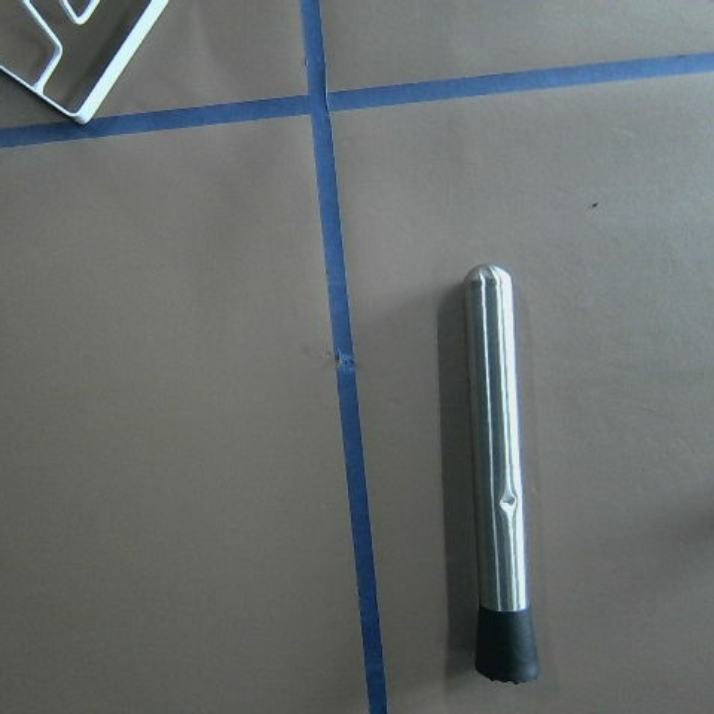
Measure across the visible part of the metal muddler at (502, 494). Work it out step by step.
Actual size ~ 20.6 cm
Edges: (496, 266), (508, 680)
Size in pixels = sqrt((508 - 496)**2 + (680 - 266)**2) = 414 px
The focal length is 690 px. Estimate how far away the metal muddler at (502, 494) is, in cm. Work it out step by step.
Depth = focal length * actual size / size in pixels = 690 * 20.6 / 414 = 34.3 cm
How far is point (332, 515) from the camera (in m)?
0.37
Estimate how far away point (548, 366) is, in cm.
36.2
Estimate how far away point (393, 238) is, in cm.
36.1
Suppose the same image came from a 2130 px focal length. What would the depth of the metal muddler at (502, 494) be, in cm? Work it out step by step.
Depth = focal length * actual size / size in pixels = 2130 * 20.6 / 414 = 106.0 cm
